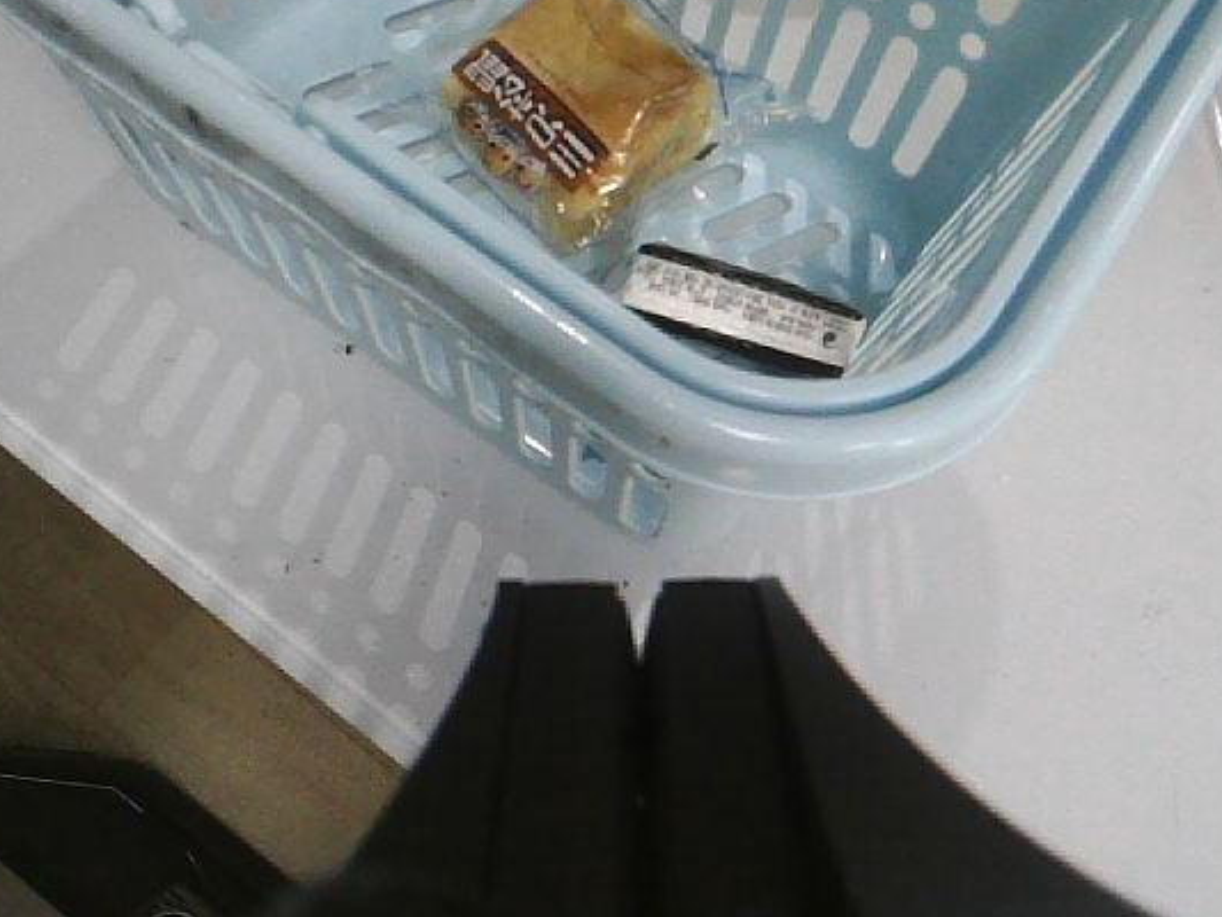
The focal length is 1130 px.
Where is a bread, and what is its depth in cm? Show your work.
Pixel: (576, 102)
Edges: (509, 17), (650, 186)
Apparent span = sqrt((650 - 509)**2 + (186 - 17)**2) = 220 px
Real span ~ 7.6 cm
Depth = focal length * real span / apparent span = 1130 * 7.6 / 220 = 39.0 cm
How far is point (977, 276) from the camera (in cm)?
22.2
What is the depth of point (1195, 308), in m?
0.435
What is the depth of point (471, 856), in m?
0.074
